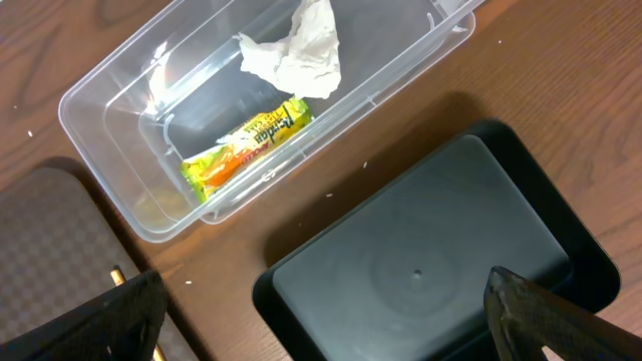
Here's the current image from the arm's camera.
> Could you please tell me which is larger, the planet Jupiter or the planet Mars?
Jupiter is much larger than Mars.
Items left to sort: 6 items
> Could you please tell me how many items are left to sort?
There are 6 items left to sort.
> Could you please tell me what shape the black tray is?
The black tray is rectangular with rounded corners.
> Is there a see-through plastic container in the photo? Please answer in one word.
Yes
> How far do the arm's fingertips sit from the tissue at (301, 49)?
About 9.7 inches
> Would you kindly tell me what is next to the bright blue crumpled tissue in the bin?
The crumpled tissue is actually white, not bright blue, and a colourful wrapped packet lies near it.
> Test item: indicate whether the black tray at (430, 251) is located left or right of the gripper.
Right
